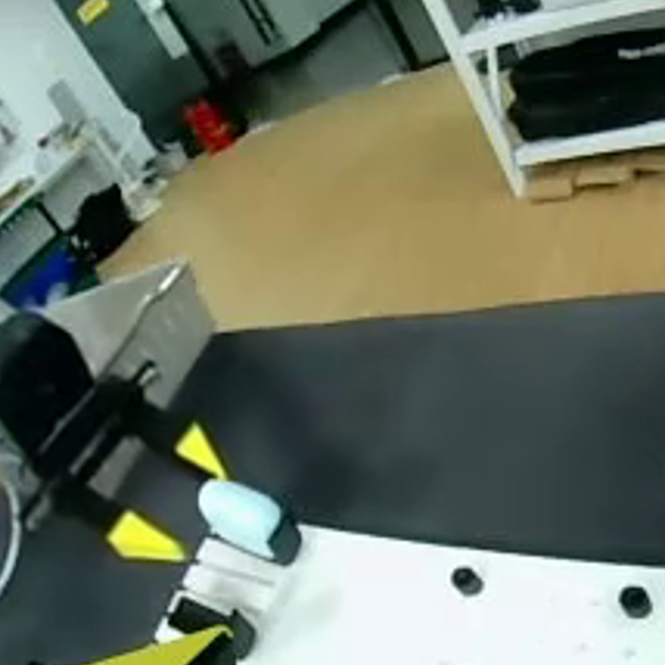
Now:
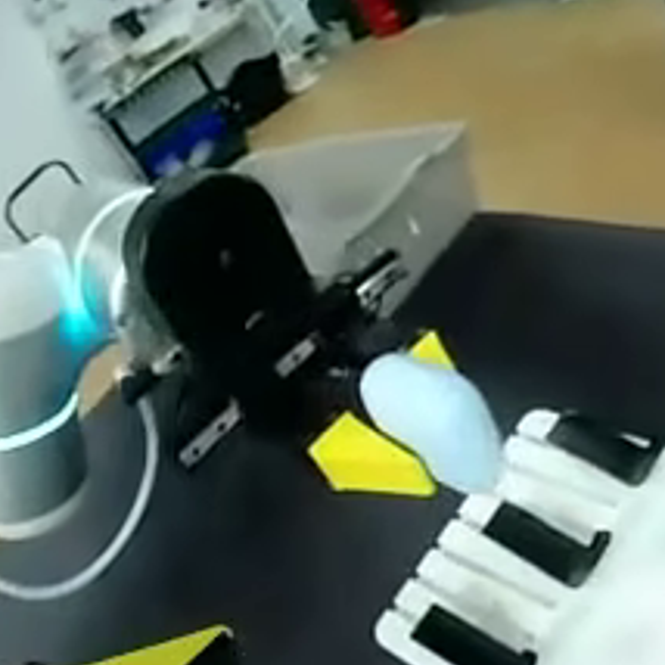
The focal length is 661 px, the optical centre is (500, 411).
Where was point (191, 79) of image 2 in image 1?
[38, 222]
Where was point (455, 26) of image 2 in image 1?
[282, 130]
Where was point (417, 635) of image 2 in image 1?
out of view
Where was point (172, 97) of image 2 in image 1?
[22, 243]
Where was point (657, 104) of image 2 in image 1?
[467, 175]
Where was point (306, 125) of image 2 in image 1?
[147, 253]
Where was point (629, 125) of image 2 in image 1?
[444, 202]
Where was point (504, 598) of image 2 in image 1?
out of view
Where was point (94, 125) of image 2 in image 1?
out of view
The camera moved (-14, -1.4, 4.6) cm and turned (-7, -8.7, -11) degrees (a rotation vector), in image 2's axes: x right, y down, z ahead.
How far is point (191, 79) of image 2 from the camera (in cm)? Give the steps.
In image 1: (38, 222)
Lens distortion: too large to triangulate
Estimated depth ≈ 352.1 cm
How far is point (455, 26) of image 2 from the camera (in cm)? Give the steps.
In image 1: (282, 130)
Lens distortion: too large to triangulate
Estimated depth ≈ 371.0 cm
